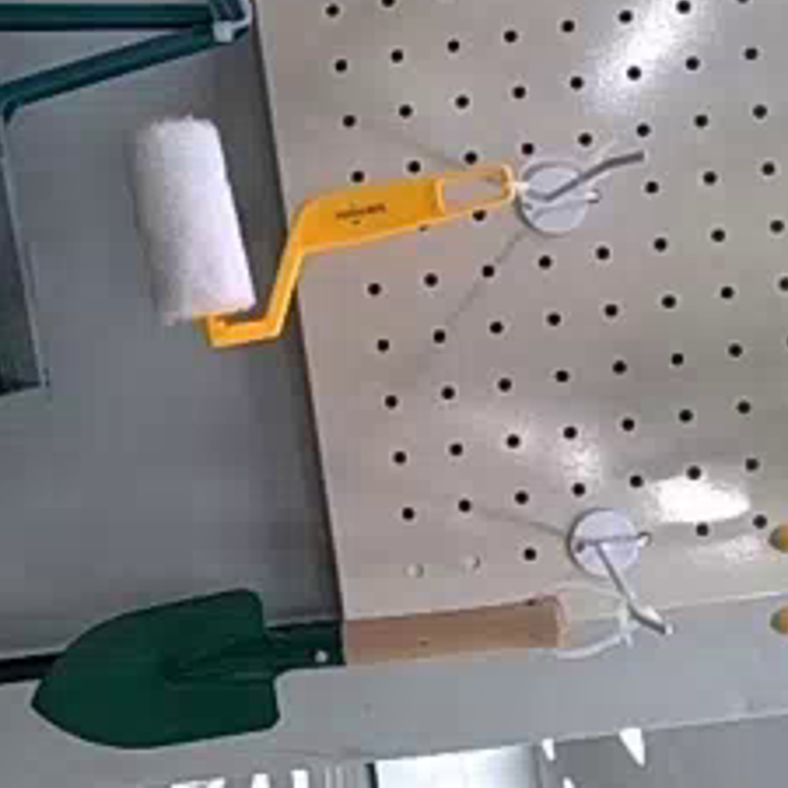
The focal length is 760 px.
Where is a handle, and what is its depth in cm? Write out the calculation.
Position in the image: (523, 625)
Edge pixels: (344, 642), (567, 622)
Size in pixels = √((567 − 344)² + (642 − 622)²) = 224 px
Actual size ≈ 8.8 cm
Distance from the camera = focal length × actual size / size in pixels = 760 × 8.8 / 224 = 29.9 cm
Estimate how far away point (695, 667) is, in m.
0.410
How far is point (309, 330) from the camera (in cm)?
39.0
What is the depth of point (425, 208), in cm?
32.1
